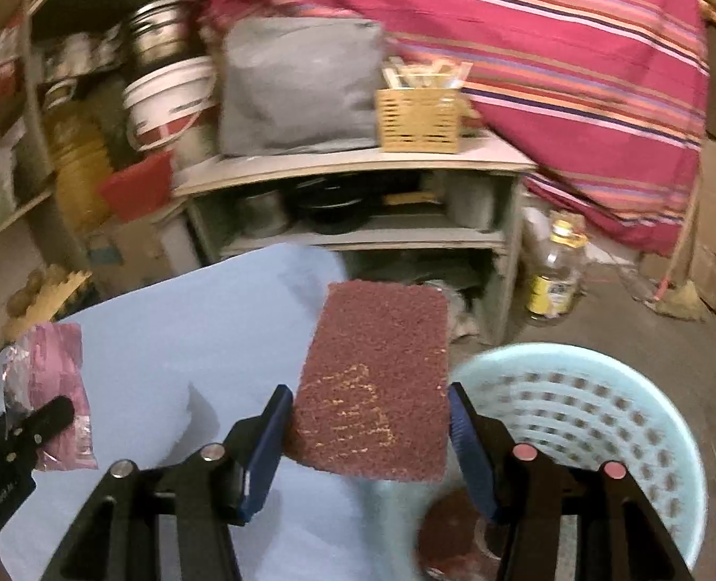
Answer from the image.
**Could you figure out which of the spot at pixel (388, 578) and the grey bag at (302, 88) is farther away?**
Of the spot at pixel (388, 578) and the grey bag at (302, 88), the more remote from the camera is the grey bag at (302, 88).

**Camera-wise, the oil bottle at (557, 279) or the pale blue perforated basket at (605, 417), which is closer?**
Between the oil bottle at (557, 279) and the pale blue perforated basket at (605, 417), the lens is nearest to the pale blue perforated basket.

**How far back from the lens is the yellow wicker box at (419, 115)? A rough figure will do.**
Along the camera's viewing axis, the yellow wicker box at (419, 115) is 54cm out.

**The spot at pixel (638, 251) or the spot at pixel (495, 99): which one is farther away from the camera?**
Depth comparison of the spot at pixel (638, 251) and the spot at pixel (495, 99): the farther is the spot at pixel (638, 251).

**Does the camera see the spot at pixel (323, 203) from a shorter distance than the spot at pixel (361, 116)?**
No.

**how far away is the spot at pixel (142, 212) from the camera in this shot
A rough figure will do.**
The spot at pixel (142, 212) sits 67cm from the camera.

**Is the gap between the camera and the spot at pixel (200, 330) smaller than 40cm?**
Yes.

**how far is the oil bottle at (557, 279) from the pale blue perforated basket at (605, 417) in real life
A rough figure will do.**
The straight-line distance between the pale blue perforated basket at (605, 417) and the oil bottle at (557, 279) is 72cm.

